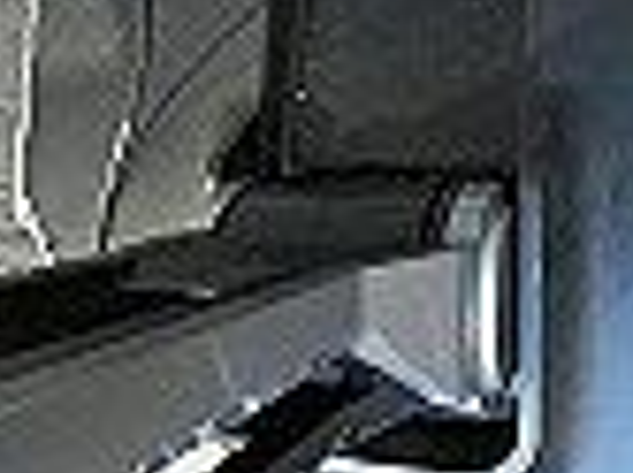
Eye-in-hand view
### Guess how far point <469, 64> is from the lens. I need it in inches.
17.3 in.

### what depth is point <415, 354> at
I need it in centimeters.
28.7 cm.

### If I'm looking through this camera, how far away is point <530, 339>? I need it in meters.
0.366 m.

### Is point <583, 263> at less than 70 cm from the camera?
Yes.

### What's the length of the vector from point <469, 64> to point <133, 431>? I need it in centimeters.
35.4 cm.

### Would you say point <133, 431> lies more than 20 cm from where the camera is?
No.

